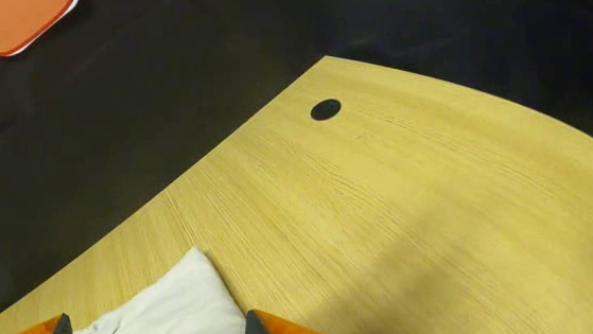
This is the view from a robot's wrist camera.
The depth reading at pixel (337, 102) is 54.7 centimeters.
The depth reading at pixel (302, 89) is 62.6 centimeters.
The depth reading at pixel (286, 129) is 56.5 centimeters.
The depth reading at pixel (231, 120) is 61.7 centimeters.
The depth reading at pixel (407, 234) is 33.7 centimeters.
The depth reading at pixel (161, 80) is 49.9 centimeters.
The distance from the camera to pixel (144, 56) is 46.1 centimeters.
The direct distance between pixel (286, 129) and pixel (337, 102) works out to 9.8 centimeters.
